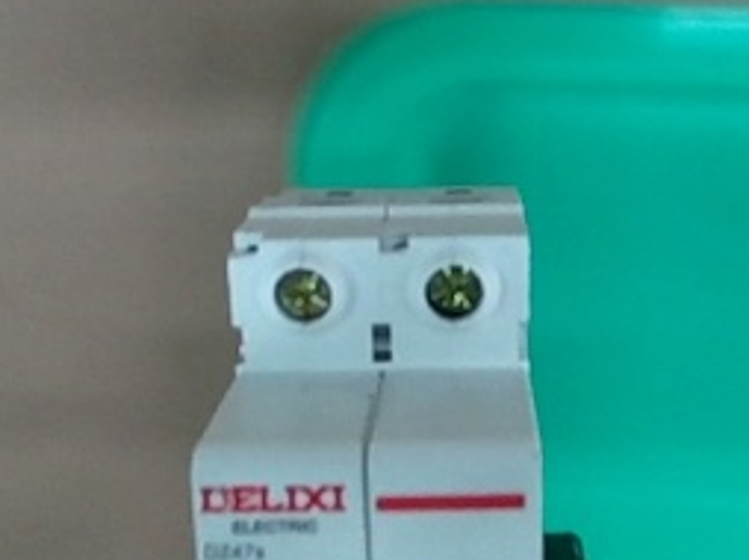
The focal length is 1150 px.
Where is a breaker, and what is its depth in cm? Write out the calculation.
Pixel: (367, 458)
Edge pixels: (196, 527), (541, 527)
Size in pixels = 541 − 196 = 345 px
Real size ≈ 3.7 cm
Distance = focal length × real size ÷ size in pixels = 1150 × 3.7 ÷ 345 = 12.3 cm
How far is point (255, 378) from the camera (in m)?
0.137
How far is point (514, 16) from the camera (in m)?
0.240
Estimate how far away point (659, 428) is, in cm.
27.3
